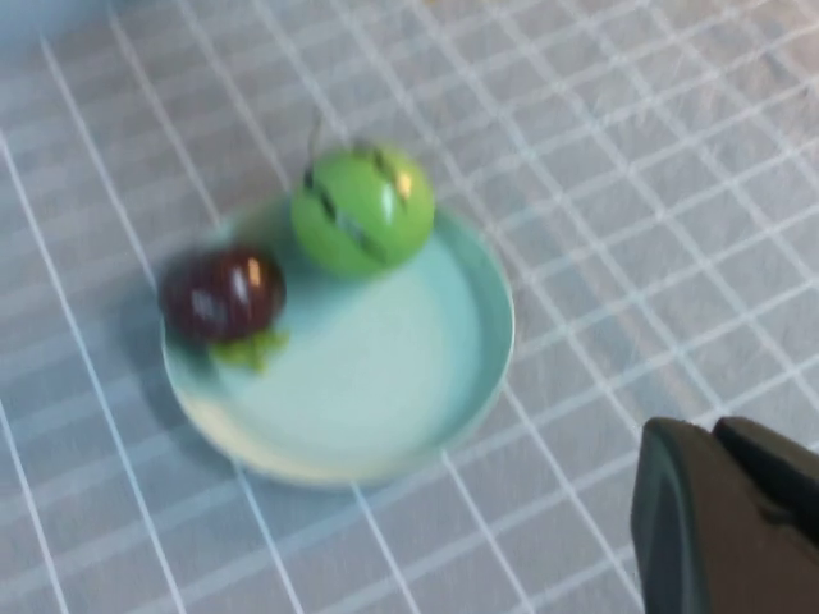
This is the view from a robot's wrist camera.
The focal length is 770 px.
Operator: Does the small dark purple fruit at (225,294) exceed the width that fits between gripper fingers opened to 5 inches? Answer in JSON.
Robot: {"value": false}
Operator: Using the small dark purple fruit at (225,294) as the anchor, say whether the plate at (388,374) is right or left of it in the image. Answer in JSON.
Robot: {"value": "right"}
